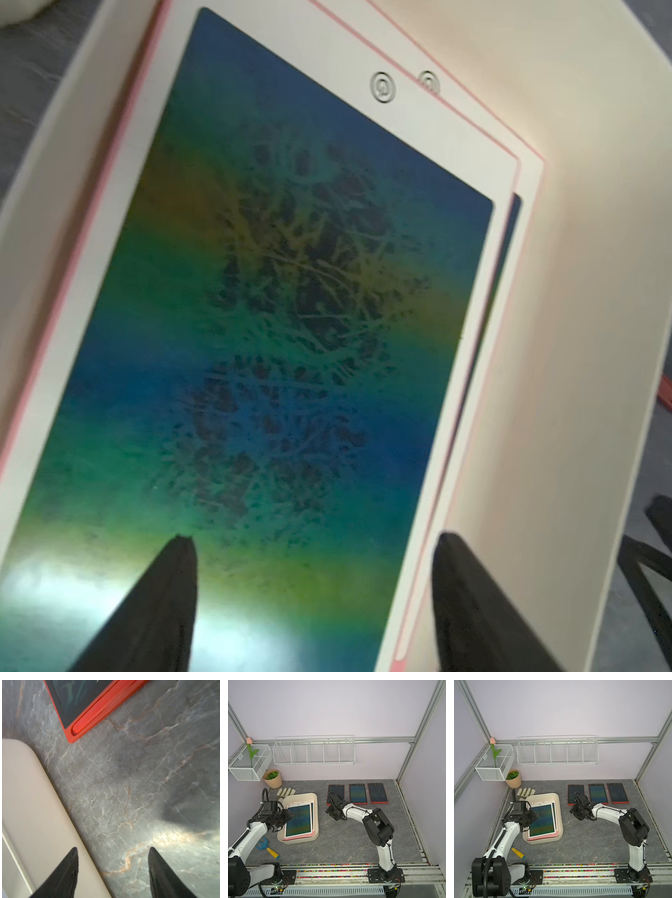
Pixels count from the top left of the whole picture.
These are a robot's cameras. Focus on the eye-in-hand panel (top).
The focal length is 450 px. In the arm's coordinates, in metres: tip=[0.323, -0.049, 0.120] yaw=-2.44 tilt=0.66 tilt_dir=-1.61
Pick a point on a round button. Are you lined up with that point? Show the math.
Round button: at (382, 86)
Where the gripper would land if lowered straight down: (197, 447)
Offset right in the image ≈ 0.084 m
Offset up in the image ≈ 0.146 m
Image right, in the arm's axes = (cos(yaw), sin(yaw)) = (cos(-2.44), sin(-2.44)) = (-0.764, -0.645)
Image up, in the arm's axes = (-sin(yaw), cos(yaw)) = (0.645, -0.764)
Move = offset right * image right + offset up * image up = 0.084 * (-0.764, -0.645) + 0.146 * (0.645, -0.764) = (0.030, -0.166) m
Goal = tip + move = (0.323, -0.049) + (0.030, -0.166) = (0.353, -0.215) m
Distance to move = sqrt(0.030^2 + (-0.166)^2) = 0.169 m
Lined up (within 0.02 m)? 0.169 >= 0.02, so no
